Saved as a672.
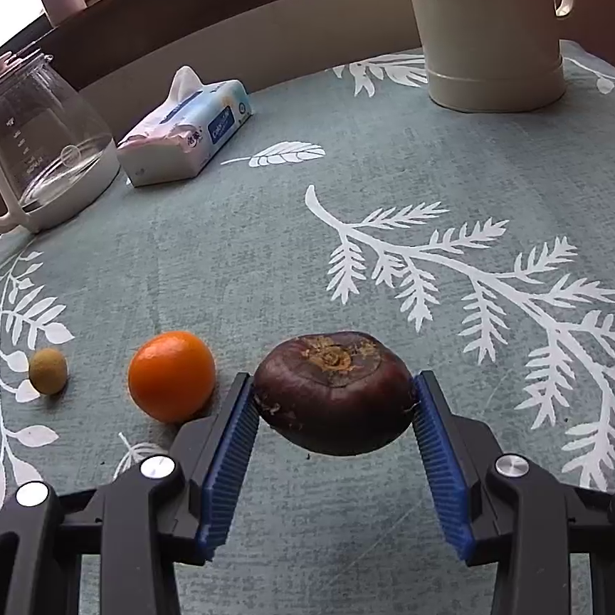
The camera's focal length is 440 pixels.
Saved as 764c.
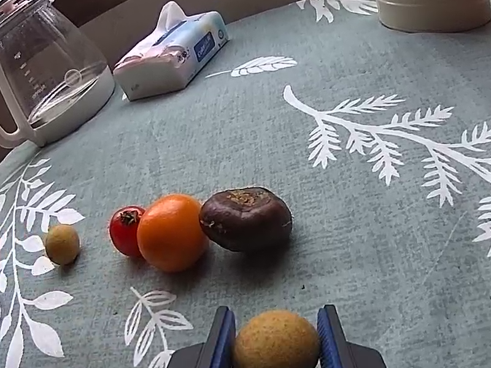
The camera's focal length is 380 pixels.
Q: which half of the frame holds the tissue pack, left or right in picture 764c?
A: left
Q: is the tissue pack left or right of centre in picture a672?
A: left
